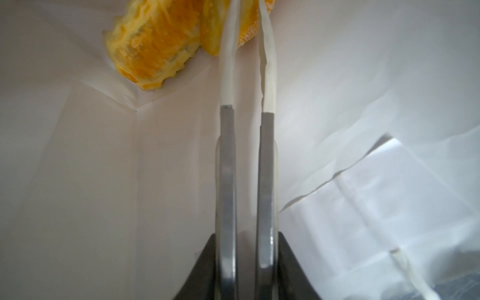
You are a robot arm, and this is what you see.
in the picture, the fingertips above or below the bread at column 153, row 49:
below
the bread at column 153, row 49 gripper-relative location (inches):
3 left, 4 up, 5 forward
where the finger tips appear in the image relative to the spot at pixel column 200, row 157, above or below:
below
